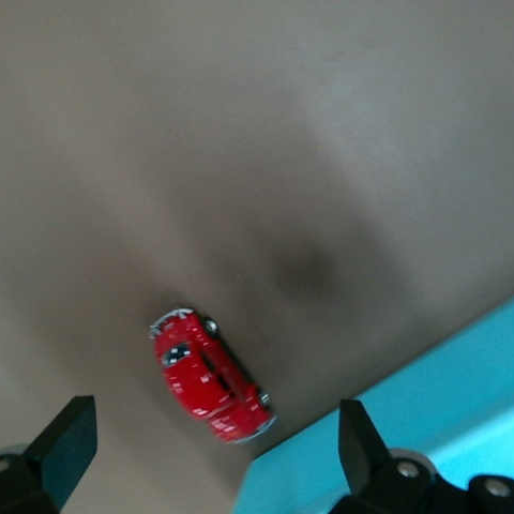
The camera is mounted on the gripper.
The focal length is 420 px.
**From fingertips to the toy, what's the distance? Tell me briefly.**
It measures 0.117 m.

